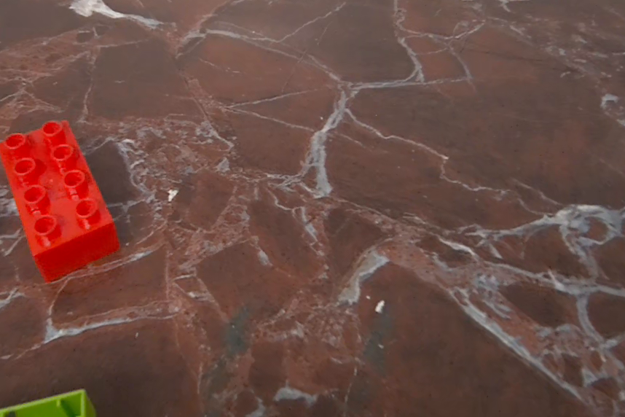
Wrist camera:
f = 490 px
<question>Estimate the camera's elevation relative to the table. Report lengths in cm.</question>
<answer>The camera is 18.0 cm above the table.</answer>
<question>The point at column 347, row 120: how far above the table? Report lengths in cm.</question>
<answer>Relative to the table, the height of the point at column 347, row 120 is 0.0 cm.</answer>
